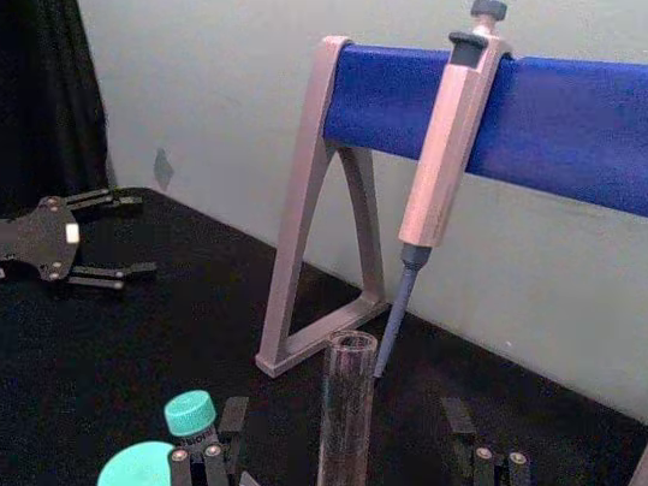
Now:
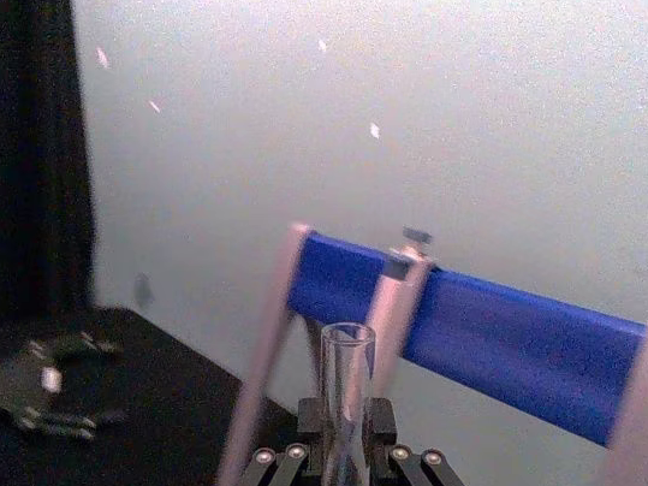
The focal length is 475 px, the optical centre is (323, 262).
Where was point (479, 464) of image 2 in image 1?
[538, 305]
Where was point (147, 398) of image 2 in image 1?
[178, 267]
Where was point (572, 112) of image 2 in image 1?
out of view
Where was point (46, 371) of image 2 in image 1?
[66, 226]
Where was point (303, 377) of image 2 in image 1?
[340, 234]
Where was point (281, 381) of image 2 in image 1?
[321, 242]
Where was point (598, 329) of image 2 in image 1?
out of view
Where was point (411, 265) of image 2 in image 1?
[482, 46]
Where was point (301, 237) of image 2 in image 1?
[335, 51]
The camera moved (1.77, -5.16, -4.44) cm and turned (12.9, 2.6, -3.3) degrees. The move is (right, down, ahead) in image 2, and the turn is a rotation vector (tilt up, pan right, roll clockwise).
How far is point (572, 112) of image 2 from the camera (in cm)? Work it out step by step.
Same point in image 1: out of view, so can't triangulate
Depth by eye ≈ 35.2 cm
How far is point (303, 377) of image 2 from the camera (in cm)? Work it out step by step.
Same point in image 1: (340, 234)
Lens distortion: small
With the camera's turn undone = (340, 234) rotated by (-12.9, -2.6, 3.3) degrees = (317, 342)
Parallax in y = 342 - 377 = -35 px
Pixels from centre = 342 - 262 = 80 px
Depth = (focal length · move down - pixels from centre · move ahead) / parallax = (475 · (-5.16) - 80 · (-4.44)) / (-35) = (-2451 - (-355.2)) / (-35) = -2095.8 / (-35) = 59.9 cm
